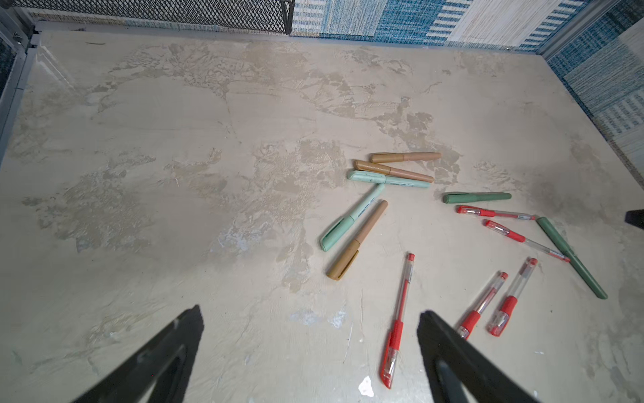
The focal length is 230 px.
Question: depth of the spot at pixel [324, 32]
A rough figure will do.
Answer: The camera is 49 centimetres from the spot at pixel [324, 32].

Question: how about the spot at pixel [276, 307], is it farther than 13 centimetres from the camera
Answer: yes

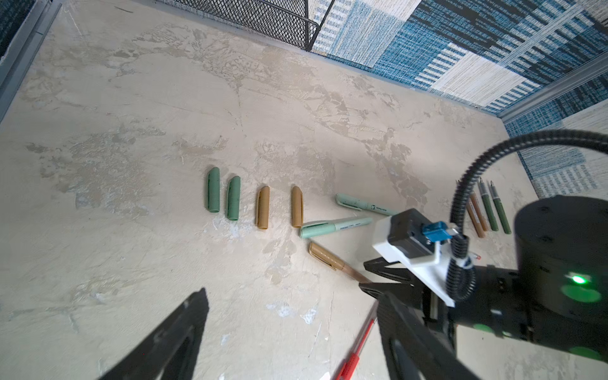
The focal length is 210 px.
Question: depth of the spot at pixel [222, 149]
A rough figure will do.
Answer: The camera is 32 centimetres from the spot at pixel [222, 149].

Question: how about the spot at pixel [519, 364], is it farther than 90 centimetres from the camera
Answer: no

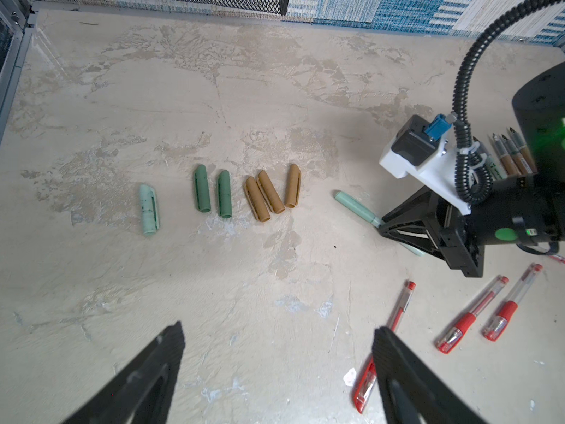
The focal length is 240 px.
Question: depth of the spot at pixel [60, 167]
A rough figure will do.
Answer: The camera is 28 centimetres from the spot at pixel [60, 167].

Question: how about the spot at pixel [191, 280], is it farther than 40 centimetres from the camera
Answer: no

